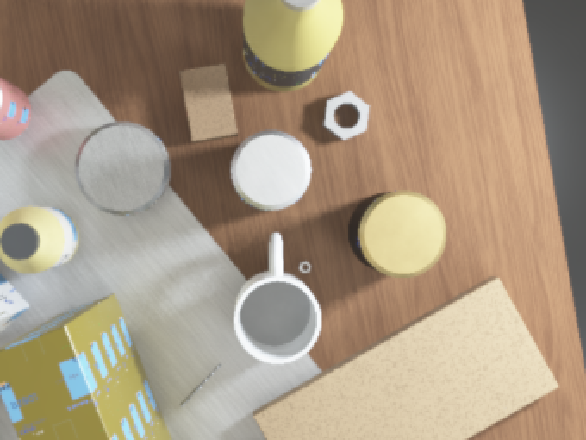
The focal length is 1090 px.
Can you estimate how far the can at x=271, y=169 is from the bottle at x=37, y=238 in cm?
Close to 20 centimeters.

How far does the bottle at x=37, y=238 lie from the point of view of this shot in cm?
Somewhere near 88 centimeters.

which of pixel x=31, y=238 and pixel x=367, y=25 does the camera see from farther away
That's pixel x=367, y=25.

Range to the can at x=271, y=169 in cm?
The can at x=271, y=169 sits about 90 centimeters away.

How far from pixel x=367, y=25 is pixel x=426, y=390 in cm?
Best guess: 34 centimeters.

